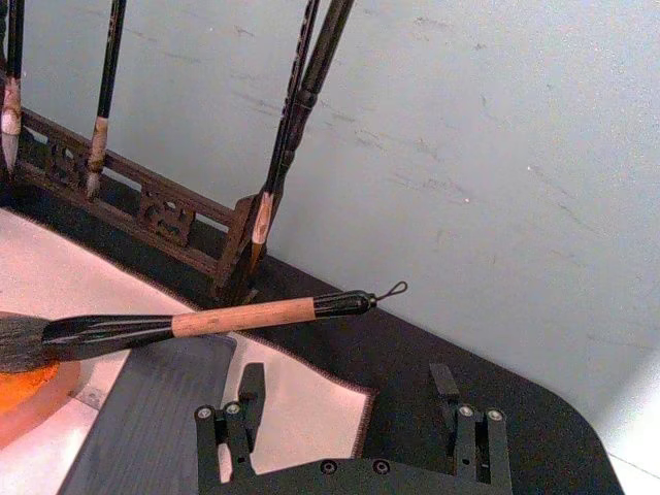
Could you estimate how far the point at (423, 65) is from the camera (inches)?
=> 14.9 inches.
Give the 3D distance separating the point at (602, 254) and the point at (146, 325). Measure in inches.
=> Estimated: 16.1 inches.
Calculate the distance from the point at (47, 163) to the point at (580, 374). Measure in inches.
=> Around 22.1 inches.
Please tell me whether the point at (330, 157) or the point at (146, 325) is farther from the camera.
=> The point at (330, 157), by depth.
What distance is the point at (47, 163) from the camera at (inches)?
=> About 13.1 inches from the camera.
